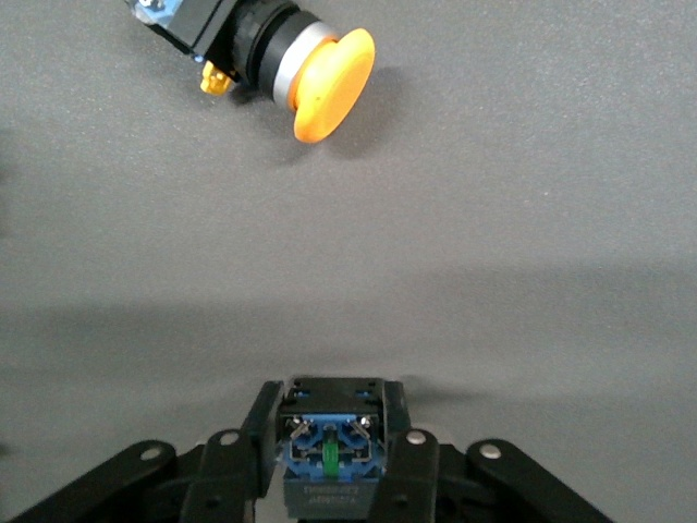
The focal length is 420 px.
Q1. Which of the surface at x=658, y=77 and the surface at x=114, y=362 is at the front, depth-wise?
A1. surface at x=658, y=77

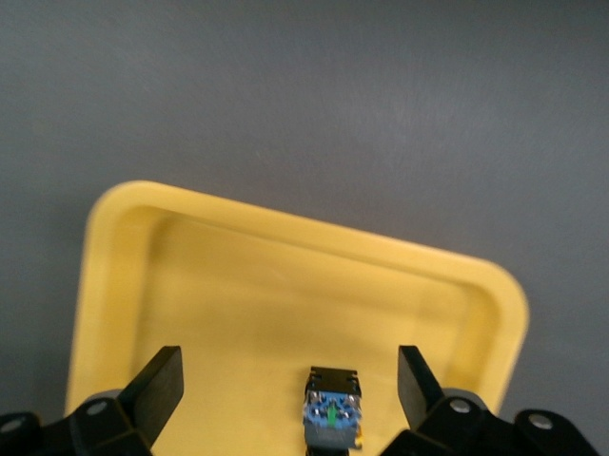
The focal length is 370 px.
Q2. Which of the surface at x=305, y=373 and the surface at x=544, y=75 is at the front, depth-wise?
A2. surface at x=544, y=75

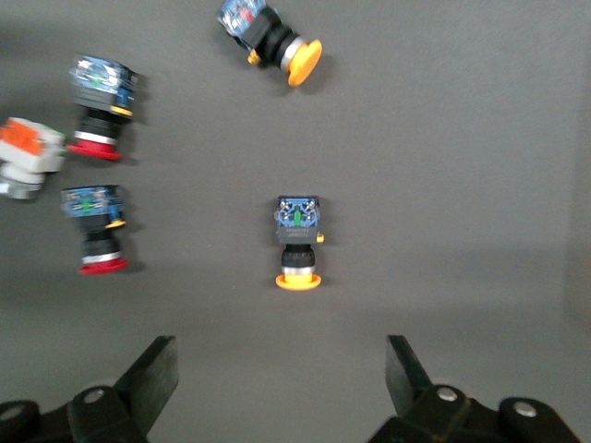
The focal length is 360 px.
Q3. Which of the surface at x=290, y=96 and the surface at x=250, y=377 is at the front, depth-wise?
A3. surface at x=290, y=96

